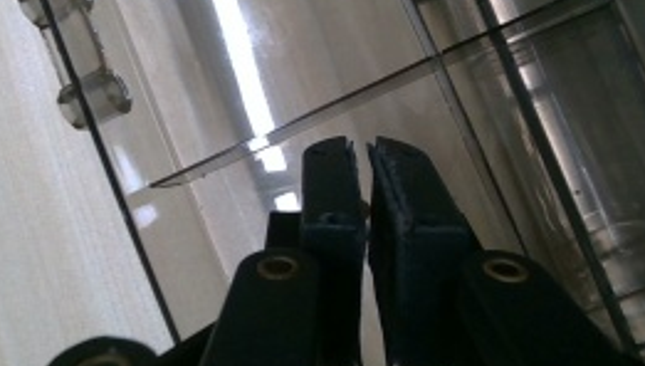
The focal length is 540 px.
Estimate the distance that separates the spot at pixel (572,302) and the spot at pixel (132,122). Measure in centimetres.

It comes to 13.1 cm.

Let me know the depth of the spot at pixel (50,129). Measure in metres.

Looks like 0.159 m.

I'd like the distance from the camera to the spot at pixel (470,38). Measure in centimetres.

I'd estimate 14.9 cm.

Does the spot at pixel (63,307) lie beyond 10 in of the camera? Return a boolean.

false

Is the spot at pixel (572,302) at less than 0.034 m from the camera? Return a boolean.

false

